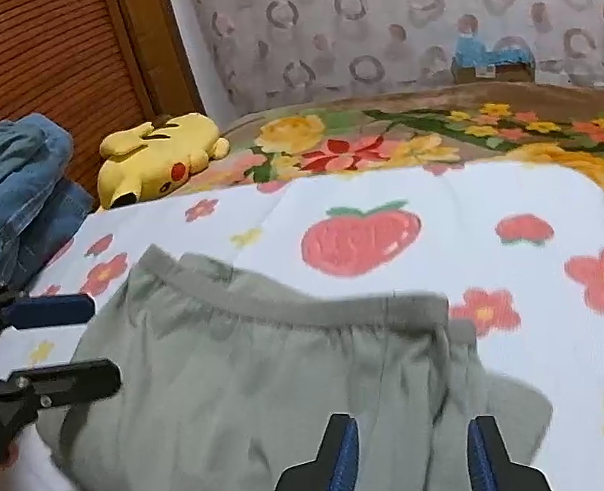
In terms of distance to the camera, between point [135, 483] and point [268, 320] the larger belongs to point [268, 320].
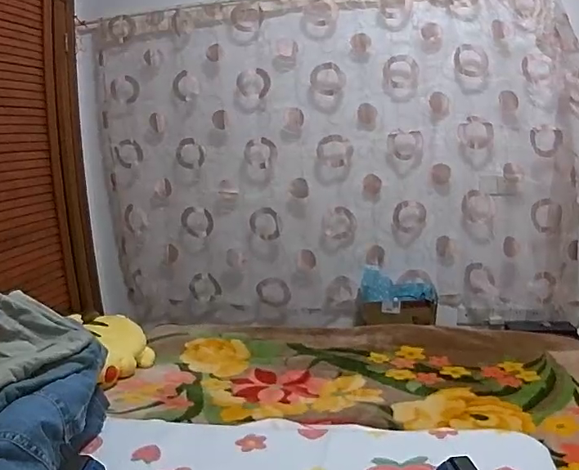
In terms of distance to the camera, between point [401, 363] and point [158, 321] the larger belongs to point [158, 321].
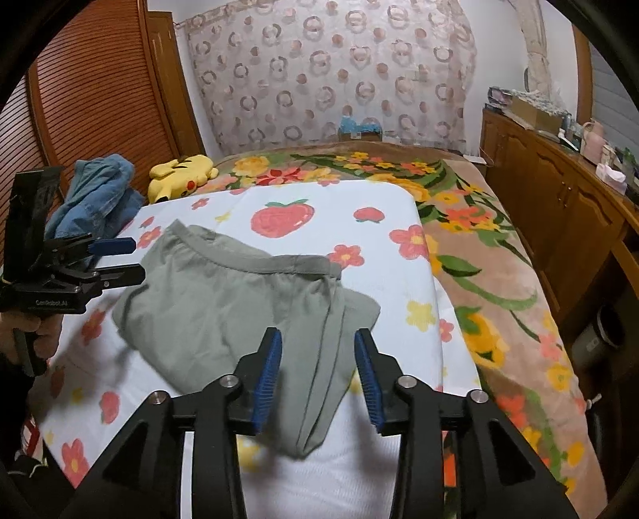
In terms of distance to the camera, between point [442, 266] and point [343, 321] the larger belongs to point [442, 266].
